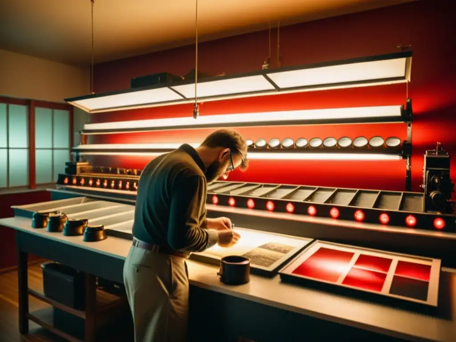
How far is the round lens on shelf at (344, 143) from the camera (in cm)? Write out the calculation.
Edge pixels: (337, 142), (352, 142)
Real size ≈ 11.6 cm
Apparent size = 352 − 337 = 15 px
Focal length ≈ 340 px
Distance from the camera = focal length × real size / apparent size = 340 × 11.6 / 15 = 262.9 cm
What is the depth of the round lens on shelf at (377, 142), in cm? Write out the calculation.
Edge pixels: (368, 142), (384, 142)
Real size ≈ 11.8 cm
Apparent size = 384 − 368 = 16 px
Distance from the camera = focal length × real size / apparent size = 340 × 11.8 / 16 = 250.8 cm
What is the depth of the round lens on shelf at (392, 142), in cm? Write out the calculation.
Edge pixels: (385, 141), (400, 141)
Real size ≈ 11.3 cm
Apparent size = 400 − 385 = 15 px
Distance from the camera = focal length × real size / apparent size = 340 × 11.3 / 15 = 256.1 cm
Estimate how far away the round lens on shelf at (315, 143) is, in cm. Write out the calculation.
Edge pixels: (308, 142), (322, 142)
Real size ≈ 10.9 cm
Apparent size = 322 − 308 = 14 px
Distance from the camera = focal length × real size / apparent size = 340 × 10.9 / 14 = 264.7 cm
